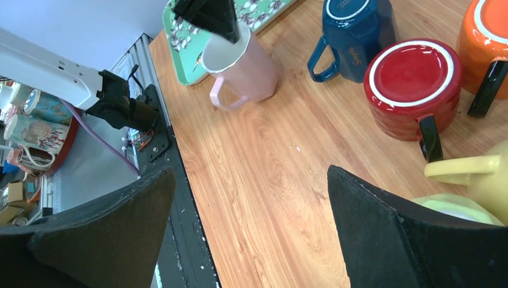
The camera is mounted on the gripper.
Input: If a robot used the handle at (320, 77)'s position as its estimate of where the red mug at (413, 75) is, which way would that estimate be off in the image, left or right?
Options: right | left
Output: left
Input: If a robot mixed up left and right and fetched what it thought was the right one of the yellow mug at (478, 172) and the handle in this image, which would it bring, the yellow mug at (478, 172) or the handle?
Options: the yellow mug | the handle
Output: the handle
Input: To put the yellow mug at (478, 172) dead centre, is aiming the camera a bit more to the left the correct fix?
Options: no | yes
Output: no
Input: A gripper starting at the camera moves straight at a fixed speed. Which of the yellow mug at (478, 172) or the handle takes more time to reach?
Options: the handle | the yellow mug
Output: the handle
